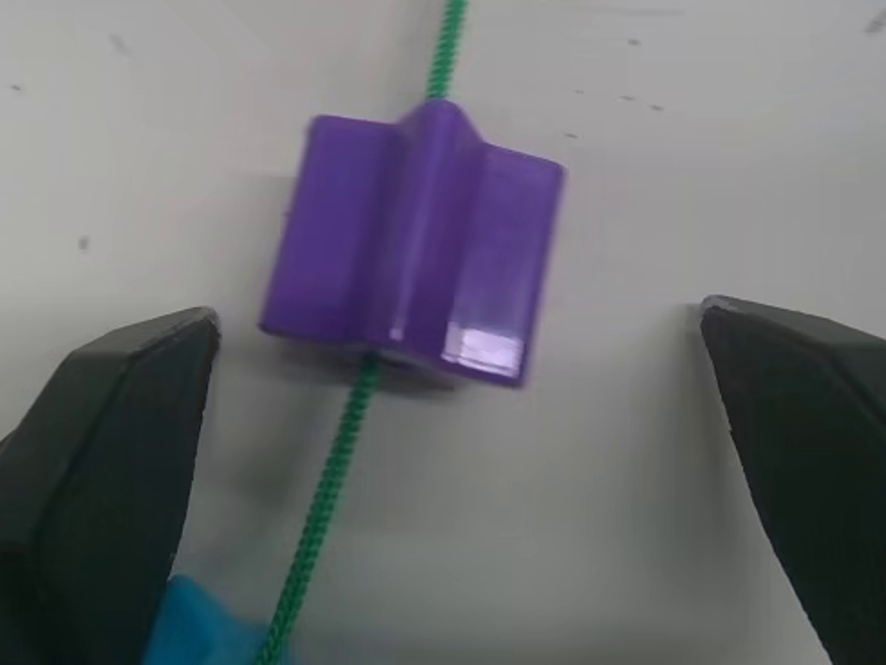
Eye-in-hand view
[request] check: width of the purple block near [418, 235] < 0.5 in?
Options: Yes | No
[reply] No
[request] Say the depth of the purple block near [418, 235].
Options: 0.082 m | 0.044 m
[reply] 0.082 m
